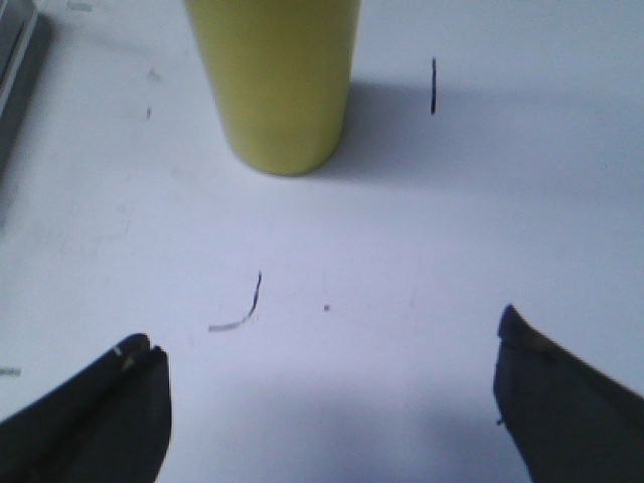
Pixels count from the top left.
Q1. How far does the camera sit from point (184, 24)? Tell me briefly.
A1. Close to 293 mm.

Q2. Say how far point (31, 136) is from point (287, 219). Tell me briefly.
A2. roughly 142 mm

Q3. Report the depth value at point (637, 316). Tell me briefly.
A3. The depth is 248 mm.

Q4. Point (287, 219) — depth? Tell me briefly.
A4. 255 mm, roughly.

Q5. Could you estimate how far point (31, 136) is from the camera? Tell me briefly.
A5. Roughly 263 mm.

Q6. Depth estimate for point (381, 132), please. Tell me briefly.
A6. The camera is 276 mm from point (381, 132).

